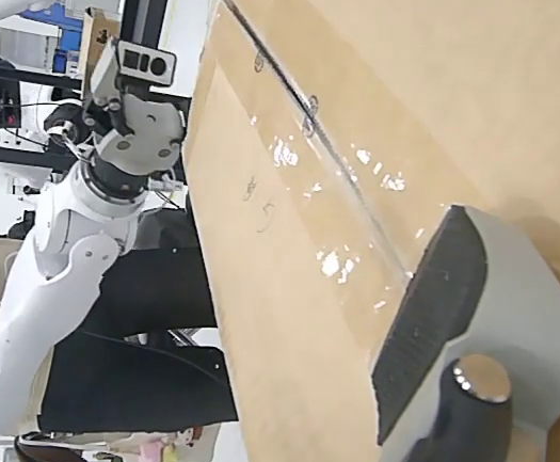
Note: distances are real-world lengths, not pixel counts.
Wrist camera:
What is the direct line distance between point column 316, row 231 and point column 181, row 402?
75.2 cm
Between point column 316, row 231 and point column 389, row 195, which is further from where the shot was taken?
point column 316, row 231
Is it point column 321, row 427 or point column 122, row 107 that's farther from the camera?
point column 122, row 107
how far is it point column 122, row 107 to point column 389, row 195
30.8 cm
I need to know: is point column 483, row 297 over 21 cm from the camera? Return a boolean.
false
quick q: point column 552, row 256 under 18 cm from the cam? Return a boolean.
true
